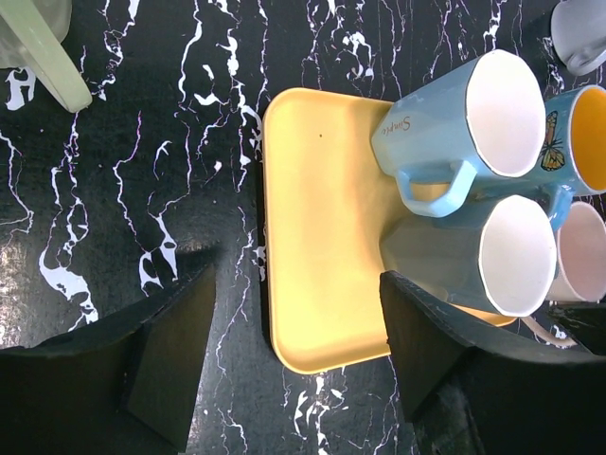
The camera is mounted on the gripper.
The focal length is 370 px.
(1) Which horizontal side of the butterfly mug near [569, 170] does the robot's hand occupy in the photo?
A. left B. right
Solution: A.
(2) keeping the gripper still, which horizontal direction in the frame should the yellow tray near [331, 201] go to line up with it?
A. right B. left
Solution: B.
